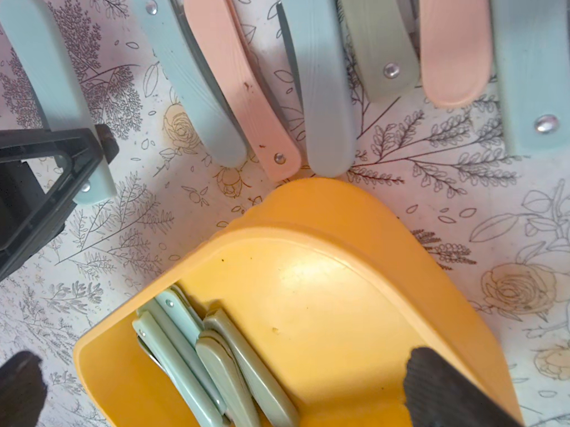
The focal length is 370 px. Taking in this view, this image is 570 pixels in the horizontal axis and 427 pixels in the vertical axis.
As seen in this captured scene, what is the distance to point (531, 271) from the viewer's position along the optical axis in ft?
0.66

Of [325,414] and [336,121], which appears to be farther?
[325,414]

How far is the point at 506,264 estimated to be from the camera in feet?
0.67

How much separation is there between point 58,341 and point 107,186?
339 mm

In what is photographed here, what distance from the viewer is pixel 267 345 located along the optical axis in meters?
0.29

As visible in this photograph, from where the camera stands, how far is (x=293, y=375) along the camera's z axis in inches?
11.62

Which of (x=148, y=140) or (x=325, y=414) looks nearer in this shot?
(x=148, y=140)

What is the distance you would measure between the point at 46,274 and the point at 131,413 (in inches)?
7.26

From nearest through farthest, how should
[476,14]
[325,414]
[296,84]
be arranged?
1. [476,14]
2. [296,84]
3. [325,414]

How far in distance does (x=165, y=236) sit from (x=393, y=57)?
19.1 centimetres

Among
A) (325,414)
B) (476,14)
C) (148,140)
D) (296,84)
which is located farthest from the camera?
(325,414)

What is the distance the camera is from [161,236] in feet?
0.91

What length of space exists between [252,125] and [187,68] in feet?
0.16

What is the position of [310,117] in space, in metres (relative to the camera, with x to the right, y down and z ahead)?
(0.012, -0.046, 0.192)

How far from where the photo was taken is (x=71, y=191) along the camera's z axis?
165mm

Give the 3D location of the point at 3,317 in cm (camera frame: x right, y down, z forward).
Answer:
(-37.6, 13.0, 46.0)

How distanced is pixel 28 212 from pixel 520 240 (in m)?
0.24

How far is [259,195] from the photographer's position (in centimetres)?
22.2

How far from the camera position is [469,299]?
0.717 ft

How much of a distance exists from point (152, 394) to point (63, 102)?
218 millimetres

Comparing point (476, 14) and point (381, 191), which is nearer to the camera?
point (476, 14)

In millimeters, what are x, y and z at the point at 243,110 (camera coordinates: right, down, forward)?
(-23, -52, 194)

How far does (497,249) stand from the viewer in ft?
0.67
